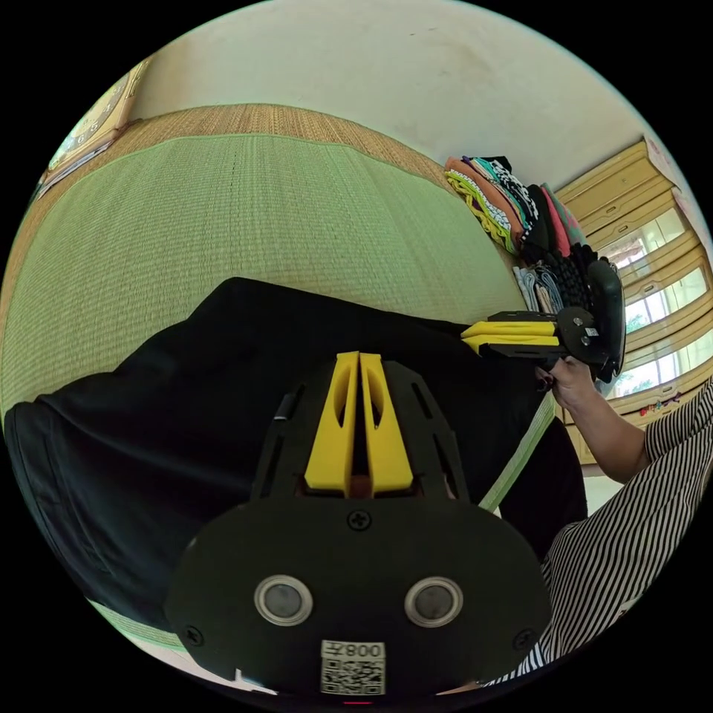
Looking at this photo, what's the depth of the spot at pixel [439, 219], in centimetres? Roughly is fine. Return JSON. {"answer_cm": 40}
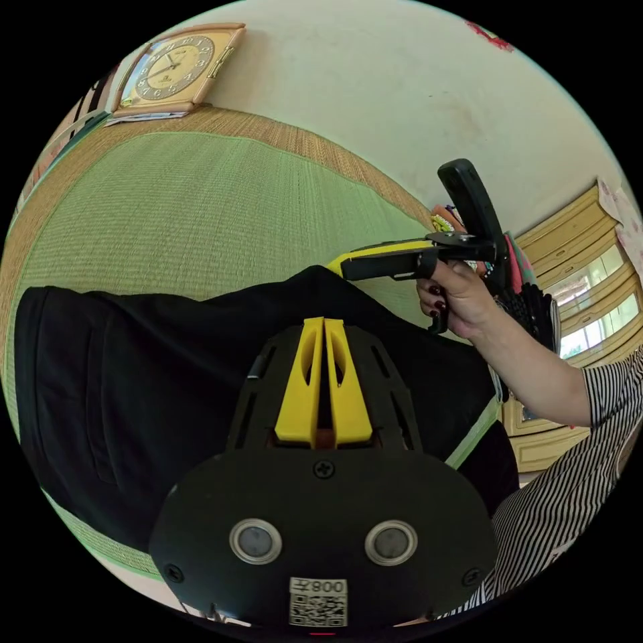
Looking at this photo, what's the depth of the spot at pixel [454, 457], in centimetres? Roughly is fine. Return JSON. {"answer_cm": 28}
